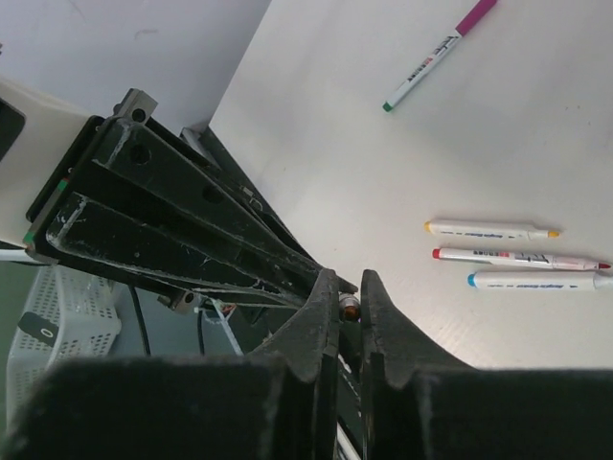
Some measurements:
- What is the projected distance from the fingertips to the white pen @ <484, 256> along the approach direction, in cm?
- 11.1 centimeters
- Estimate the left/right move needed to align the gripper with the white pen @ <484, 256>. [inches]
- Right 4.1 inches
